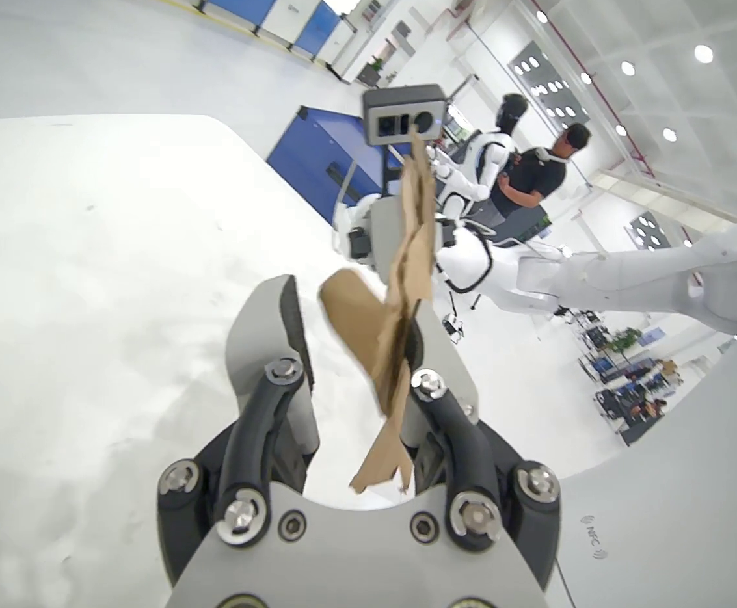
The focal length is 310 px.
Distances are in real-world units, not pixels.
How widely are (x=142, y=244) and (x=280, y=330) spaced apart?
0.350 metres

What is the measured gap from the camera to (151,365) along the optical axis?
0.911ft

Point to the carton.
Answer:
(410, 239)

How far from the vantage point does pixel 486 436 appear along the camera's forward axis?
0.272ft

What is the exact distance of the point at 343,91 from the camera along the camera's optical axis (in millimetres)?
5531

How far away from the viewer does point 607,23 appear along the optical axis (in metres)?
4.840

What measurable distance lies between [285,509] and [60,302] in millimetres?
321

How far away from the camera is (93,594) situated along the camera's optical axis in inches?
6.47

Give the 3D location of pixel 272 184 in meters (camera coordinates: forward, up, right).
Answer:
(0.653, 0.253, -0.204)

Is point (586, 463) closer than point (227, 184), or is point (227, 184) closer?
point (227, 184)

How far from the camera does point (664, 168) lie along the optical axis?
6085 millimetres

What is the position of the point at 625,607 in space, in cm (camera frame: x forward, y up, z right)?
(22.4, -24.8, 21.1)

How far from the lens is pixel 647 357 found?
5525 millimetres

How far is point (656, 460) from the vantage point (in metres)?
0.282

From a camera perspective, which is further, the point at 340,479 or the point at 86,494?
the point at 340,479

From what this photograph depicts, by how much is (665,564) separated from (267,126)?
3.206m

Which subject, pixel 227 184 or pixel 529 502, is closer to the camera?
pixel 529 502

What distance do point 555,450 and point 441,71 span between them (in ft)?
23.320
